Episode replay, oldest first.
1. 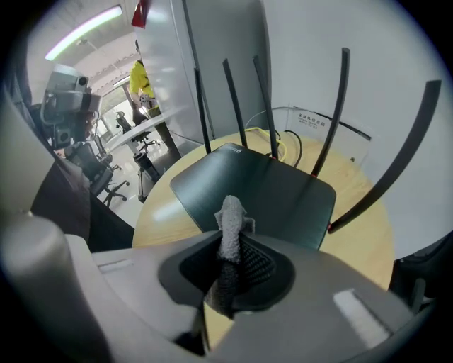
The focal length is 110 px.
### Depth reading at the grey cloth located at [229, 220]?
About 10.0 cm from the camera.

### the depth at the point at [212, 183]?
Depth: 17.3 cm.

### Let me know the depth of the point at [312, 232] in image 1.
9.7 cm from the camera.

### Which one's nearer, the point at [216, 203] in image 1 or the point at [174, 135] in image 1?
Should be the point at [216, 203] in image 1.

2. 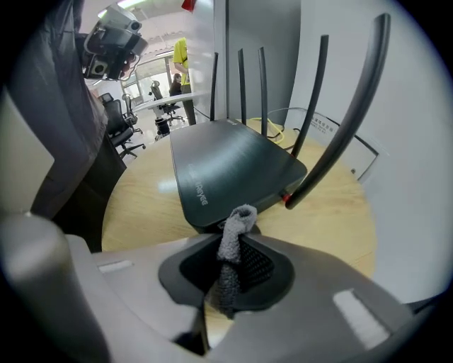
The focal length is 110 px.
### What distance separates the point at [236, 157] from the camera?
I'd say 15.0 cm.

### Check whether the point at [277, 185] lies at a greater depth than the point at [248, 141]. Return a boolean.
False

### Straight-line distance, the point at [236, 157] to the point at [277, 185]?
Around 6.7 cm.

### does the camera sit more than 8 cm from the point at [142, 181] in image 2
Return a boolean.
True

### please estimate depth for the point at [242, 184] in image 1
About 16.2 cm.

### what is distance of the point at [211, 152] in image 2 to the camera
I'd estimate 15.9 cm.

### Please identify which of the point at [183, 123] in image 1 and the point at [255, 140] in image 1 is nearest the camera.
The point at [255, 140] in image 1, it seems.

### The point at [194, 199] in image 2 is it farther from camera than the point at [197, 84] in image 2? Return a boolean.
False

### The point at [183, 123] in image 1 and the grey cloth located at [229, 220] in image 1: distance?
Best guess: 51.9 cm.

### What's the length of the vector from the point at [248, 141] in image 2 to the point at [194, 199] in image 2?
Straight line: 13.6 cm.

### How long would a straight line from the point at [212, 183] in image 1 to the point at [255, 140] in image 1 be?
Straight line: 23.8 cm.

